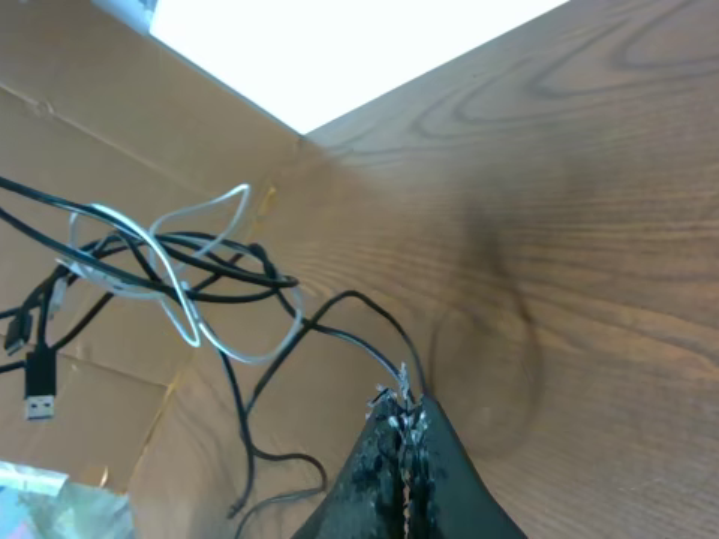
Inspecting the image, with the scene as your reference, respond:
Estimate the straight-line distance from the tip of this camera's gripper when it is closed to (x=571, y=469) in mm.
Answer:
213

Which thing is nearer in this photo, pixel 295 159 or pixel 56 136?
pixel 56 136

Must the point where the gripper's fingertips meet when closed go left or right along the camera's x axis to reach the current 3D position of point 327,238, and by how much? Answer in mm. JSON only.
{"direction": "left", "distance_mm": 52}

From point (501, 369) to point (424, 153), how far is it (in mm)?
318

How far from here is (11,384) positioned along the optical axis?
2.929ft

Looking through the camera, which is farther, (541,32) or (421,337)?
(541,32)

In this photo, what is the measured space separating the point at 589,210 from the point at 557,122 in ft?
0.356

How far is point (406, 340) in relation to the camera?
43.7 centimetres

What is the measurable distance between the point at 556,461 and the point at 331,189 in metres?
0.580

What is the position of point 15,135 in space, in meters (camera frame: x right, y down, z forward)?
(-0.585, -0.229, 0.870)

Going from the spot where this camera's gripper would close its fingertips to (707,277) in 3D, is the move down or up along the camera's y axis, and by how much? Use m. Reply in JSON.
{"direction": "up", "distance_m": 0.030}

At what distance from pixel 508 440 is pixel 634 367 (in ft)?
0.301

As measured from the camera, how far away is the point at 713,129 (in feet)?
0.906

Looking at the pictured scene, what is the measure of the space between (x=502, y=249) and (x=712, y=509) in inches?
8.91

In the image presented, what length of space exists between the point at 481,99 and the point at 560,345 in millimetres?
319

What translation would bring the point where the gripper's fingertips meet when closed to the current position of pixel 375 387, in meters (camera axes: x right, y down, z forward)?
(0.008, 0.074, 0.353)

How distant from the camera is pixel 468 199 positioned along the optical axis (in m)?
0.457

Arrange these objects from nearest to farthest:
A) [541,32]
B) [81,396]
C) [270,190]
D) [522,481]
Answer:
[522,481] < [541,32] < [81,396] < [270,190]

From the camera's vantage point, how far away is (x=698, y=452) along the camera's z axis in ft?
0.698

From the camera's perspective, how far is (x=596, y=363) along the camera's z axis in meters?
0.275

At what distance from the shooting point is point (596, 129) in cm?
35.7

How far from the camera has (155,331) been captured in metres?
0.991

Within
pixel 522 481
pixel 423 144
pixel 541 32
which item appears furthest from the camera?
pixel 423 144

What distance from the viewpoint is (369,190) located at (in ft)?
2.138

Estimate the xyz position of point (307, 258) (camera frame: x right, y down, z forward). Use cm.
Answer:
(-7.5, -1.7, 73.0)

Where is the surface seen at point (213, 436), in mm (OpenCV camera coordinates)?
(-210, 243, 723)

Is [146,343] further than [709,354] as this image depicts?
Yes
